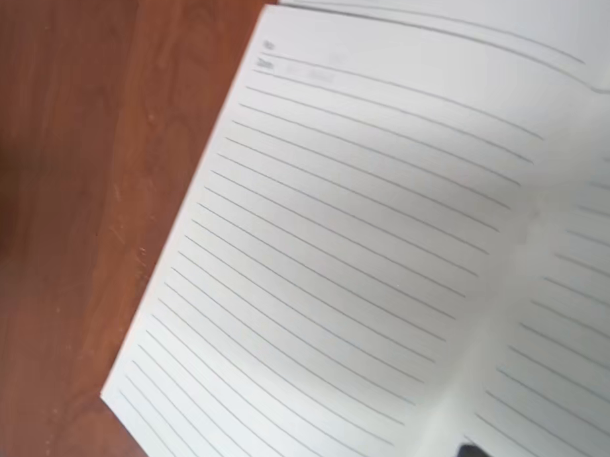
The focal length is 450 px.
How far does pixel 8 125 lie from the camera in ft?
0.873

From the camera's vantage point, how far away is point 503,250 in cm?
16.9

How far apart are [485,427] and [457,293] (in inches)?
1.66

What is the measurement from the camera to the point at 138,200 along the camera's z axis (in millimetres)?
226

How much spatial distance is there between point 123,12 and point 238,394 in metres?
0.211

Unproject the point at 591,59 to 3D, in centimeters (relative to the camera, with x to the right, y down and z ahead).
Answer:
(9.5, -5.4, 16.9)

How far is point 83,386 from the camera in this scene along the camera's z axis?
21.9 centimetres

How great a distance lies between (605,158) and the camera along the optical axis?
165 millimetres

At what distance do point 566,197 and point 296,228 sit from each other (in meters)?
0.094

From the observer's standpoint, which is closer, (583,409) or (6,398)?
(583,409)

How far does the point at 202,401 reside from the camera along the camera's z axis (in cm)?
19.3

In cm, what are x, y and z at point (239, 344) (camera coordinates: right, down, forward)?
(-3.0, 4.6, 19.1)

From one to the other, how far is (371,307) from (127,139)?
6.07 inches

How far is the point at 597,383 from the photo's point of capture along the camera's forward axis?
157 millimetres

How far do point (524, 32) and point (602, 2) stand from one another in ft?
0.077

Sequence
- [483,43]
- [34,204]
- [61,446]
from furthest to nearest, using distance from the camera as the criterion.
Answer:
[34,204] → [61,446] → [483,43]

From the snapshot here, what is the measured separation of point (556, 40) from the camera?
173 millimetres

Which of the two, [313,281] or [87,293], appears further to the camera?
[87,293]

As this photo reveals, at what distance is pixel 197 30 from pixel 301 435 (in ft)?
0.624

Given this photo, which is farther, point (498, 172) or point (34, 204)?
point (34, 204)

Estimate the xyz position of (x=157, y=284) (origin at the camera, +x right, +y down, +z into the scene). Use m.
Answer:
(-0.074, 0.026, 0.211)

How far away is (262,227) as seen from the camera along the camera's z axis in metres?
0.196

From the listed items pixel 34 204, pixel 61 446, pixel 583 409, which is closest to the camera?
pixel 583 409
